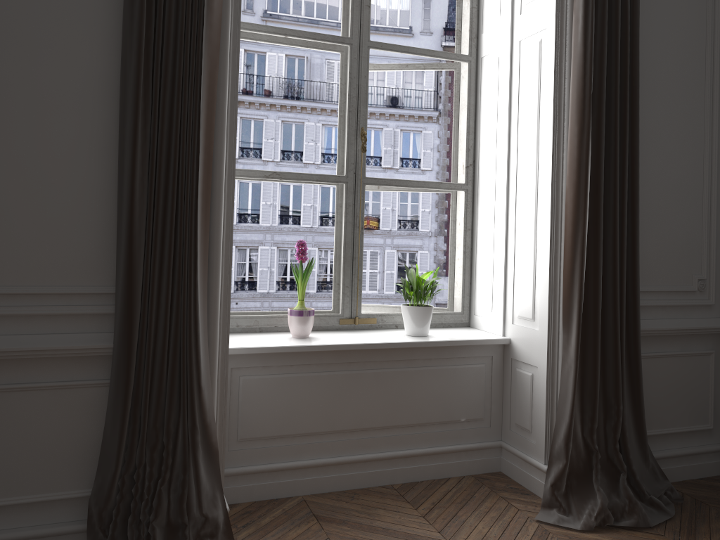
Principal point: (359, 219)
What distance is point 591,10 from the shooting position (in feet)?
9.35

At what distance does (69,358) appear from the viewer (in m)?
2.20

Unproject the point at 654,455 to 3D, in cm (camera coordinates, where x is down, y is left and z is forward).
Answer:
(117, -146, 309)

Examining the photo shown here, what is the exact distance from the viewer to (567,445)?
273 centimetres

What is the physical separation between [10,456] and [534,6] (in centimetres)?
296

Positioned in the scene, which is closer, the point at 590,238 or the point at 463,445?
the point at 590,238

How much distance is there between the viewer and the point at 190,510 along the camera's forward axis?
7.22 ft

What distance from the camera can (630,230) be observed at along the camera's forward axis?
116 inches

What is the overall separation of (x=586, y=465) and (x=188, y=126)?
7.31ft

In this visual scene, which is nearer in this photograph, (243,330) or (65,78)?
(65,78)

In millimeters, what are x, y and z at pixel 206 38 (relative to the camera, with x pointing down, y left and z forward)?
(-662, 562, 2272)

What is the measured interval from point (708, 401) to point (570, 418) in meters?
1.04

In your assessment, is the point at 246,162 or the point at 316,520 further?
the point at 246,162

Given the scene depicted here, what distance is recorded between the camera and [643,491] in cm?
277

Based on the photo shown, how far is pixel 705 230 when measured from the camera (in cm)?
326

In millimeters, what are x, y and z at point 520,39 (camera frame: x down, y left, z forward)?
(-931, -829, 3205)

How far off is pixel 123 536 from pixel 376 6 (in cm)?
546

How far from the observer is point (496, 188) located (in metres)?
3.34

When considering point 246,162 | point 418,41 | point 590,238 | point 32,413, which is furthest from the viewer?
point 418,41

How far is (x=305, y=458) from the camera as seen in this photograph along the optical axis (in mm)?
2860

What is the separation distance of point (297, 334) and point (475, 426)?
3.43 feet

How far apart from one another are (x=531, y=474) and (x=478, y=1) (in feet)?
8.38

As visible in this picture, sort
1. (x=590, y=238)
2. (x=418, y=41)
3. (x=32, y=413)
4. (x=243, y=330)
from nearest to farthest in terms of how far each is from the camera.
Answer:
(x=32, y=413)
(x=590, y=238)
(x=243, y=330)
(x=418, y=41)
